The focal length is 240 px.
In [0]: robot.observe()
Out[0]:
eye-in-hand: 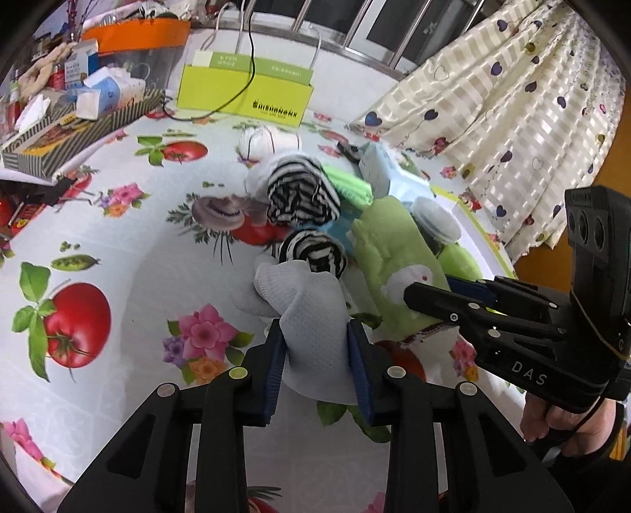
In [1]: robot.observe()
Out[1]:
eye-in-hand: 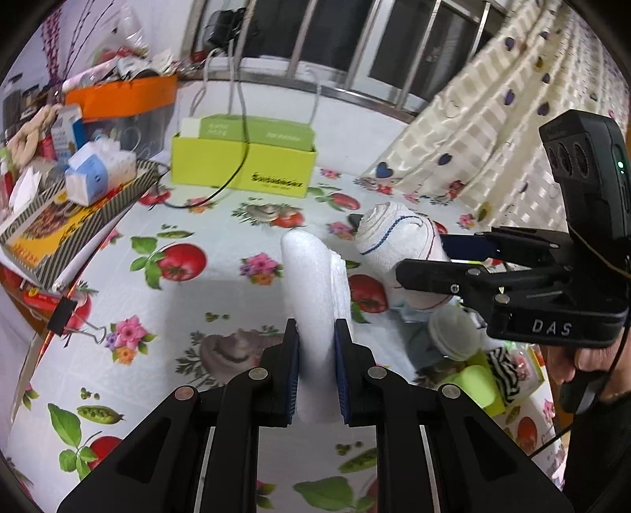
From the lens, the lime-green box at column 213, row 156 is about 15 inches away.
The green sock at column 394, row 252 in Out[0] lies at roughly 7 inches from the camera.
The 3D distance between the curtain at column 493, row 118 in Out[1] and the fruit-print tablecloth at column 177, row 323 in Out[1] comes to 29 inches.
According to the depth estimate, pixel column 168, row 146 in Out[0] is 11 inches from the camera.
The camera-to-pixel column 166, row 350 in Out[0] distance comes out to 5 inches.
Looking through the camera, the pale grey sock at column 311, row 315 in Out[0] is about 4 inches away.
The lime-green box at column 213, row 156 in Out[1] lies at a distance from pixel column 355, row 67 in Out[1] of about 16 inches.
